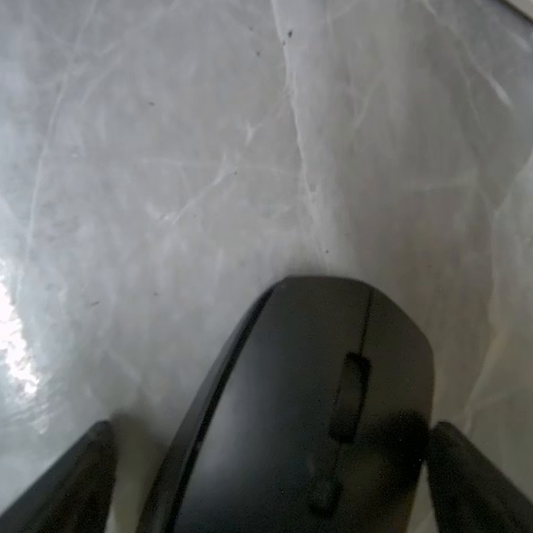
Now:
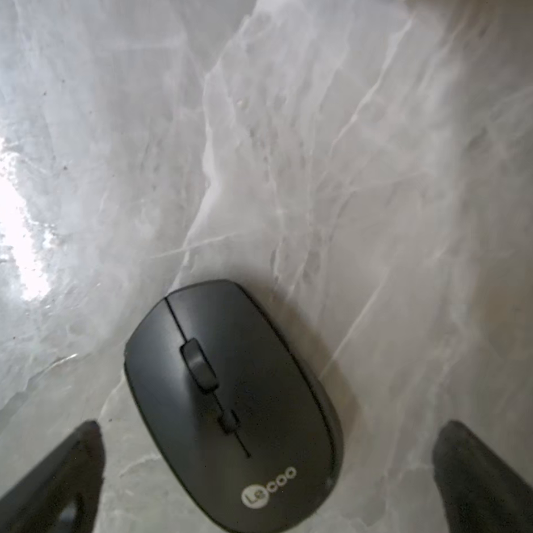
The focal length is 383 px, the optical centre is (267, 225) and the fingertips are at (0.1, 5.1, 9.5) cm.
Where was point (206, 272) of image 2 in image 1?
[488, 437]
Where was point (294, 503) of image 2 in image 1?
out of view
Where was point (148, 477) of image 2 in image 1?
out of view
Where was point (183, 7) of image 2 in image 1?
[476, 140]
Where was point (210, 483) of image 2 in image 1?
out of view
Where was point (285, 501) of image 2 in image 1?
out of view
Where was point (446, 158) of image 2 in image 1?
out of view
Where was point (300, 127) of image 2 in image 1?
out of view
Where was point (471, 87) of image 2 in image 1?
out of view
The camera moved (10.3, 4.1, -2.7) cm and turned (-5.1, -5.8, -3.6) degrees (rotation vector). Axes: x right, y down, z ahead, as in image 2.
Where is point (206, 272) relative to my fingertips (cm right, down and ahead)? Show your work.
In image 1: (488, 437)
Lens distortion: small
Corrected for the turn = (488, 437) rotated by (5.1, 5.8, 3.6) degrees = (518, 421)
Parallax in x = 518 - 206 = 312 px
Pixels from centre = 518 - 267 = 251 px
Depth = (focal length · move right - pixels from centre · move ahead) / parallax = (383 · 10.3 - 251 · (-2.7)) / 312 = (3944.9 - (-677.7)) / 312 = 4622.6 / 312 = 14.8 cm
Right of the camera = (x - centre x) · depth / focal length = (206 - 267) · 14.8 / 383 = -2.4 cm
Down from the camera = (y - centre y) · depth / focal length = (272 - 225) · 14.8 / 383 = 1.8 cm
From the fingertips = (right, down, depth) - fingertips = (-2.4, 1.8, 14.8) - (0.1, 5.1, 9.5) = (-2.5, -3.3, 5.3) cm
Between the fingers? no
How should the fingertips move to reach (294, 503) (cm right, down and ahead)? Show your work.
In image 1: out of view, so can't triangulate
Depth by eye ≈ 13.7 cm
Right of the camera ≈ 1.0 cm
Down from the camera ≈ 9.3 cm
From the fingertips = (right, down, depth) - fingertips = (1.0, 9.3, 13.7) - (0.1, 5.1, 9.5) = (0.9, 4.2, 4.2) cm
Between the fingers? no
